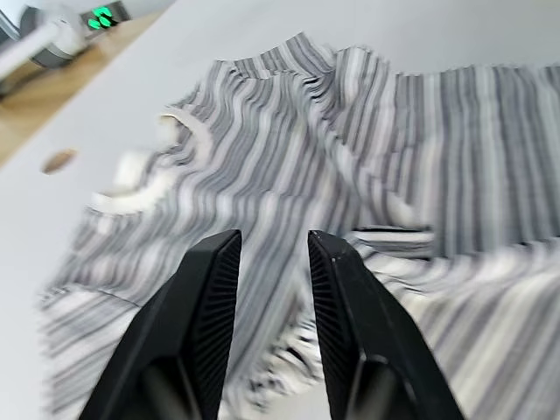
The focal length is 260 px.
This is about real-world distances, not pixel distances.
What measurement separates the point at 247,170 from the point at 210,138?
0.069 metres

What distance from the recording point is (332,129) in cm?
22.5

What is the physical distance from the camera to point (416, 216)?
0.166m

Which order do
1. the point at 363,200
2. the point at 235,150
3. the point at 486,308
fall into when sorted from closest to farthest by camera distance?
the point at 486,308
the point at 363,200
the point at 235,150

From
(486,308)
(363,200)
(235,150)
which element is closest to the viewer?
(486,308)

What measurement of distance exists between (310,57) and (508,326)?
312 mm

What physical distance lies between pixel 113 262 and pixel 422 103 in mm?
281

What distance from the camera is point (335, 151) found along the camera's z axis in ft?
0.674

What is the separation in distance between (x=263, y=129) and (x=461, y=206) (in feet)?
0.577

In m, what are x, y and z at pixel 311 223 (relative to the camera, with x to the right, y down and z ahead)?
(0.020, -0.001, 0.183)

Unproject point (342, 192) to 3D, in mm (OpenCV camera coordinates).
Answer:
(44, -23, 190)

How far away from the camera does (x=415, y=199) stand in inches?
6.84

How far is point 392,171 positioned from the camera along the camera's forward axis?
192 millimetres

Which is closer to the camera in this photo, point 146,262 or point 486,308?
point 486,308

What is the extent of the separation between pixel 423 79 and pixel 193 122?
229 millimetres

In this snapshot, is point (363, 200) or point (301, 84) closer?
point (363, 200)

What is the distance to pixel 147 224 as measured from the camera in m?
0.221

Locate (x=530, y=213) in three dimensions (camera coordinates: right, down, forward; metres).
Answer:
(0.142, -0.007, 0.150)

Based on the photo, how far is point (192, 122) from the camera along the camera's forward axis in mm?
289

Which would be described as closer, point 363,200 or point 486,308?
point 486,308

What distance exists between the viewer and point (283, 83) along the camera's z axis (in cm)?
28.3

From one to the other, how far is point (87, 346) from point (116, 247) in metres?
0.075

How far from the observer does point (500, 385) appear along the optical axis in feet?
0.376
